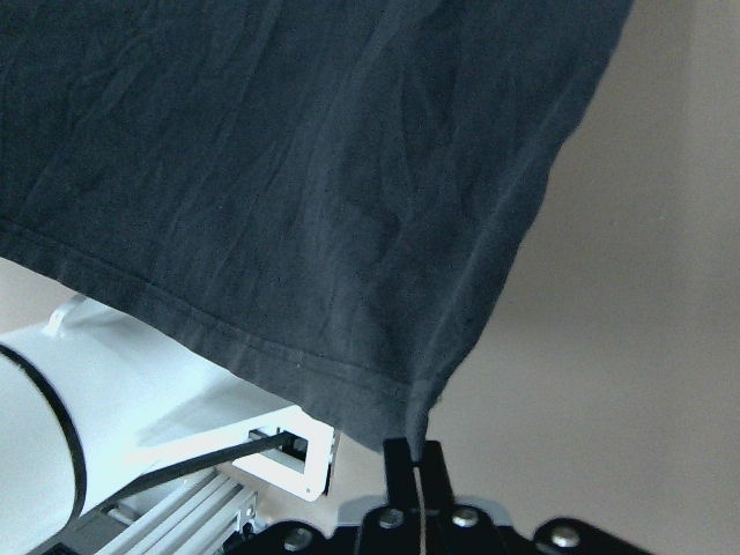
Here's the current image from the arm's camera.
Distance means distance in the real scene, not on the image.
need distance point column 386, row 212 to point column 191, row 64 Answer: 6.6 inches
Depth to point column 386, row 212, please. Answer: 10.9 inches
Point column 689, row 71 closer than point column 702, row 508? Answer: yes
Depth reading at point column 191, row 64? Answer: 13.2 inches
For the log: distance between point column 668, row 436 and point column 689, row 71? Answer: 8.9 inches
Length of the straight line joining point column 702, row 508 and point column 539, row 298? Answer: 6.8 inches
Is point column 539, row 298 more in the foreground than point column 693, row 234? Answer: no
